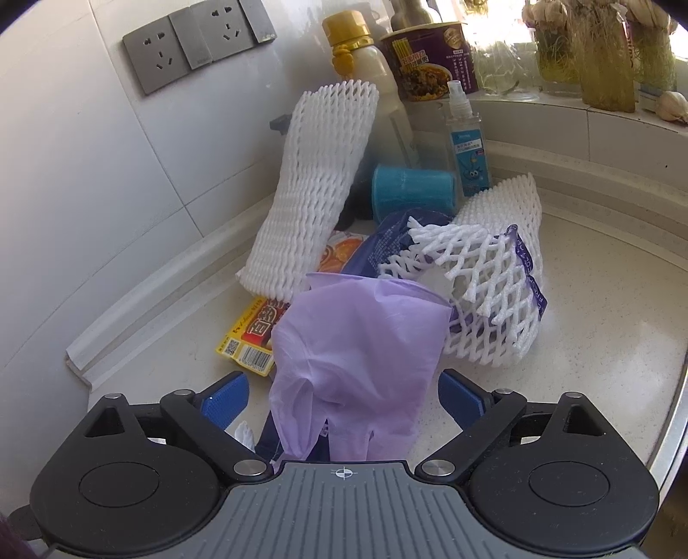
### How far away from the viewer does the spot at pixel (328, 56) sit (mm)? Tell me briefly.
Its depth is about 338 mm.

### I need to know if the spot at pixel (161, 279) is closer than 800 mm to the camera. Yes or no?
yes

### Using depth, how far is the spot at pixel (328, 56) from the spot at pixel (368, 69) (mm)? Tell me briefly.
They're about 93 mm apart.

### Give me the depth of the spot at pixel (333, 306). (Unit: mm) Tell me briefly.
Close to 171 mm.

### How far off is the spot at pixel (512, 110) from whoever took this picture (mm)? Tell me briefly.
Maybe 264 mm.

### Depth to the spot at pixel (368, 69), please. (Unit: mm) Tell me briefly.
Approximately 292 mm.

